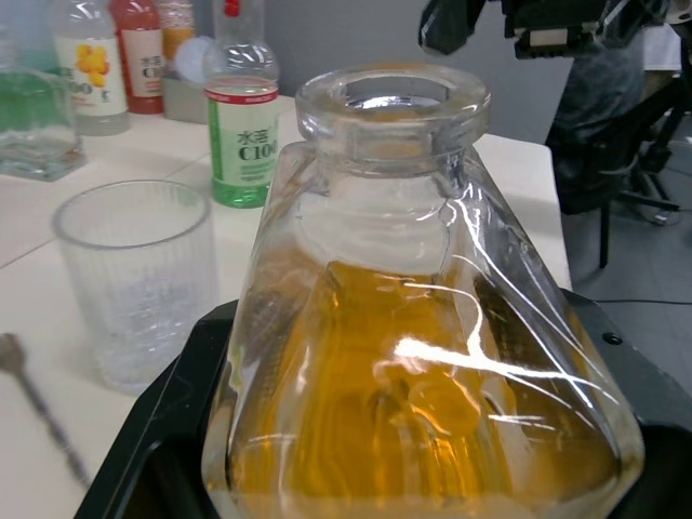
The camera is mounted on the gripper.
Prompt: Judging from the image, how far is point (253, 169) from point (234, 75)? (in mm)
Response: 78 mm

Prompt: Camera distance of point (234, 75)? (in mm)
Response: 336 mm

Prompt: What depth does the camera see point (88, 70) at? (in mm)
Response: 459 mm

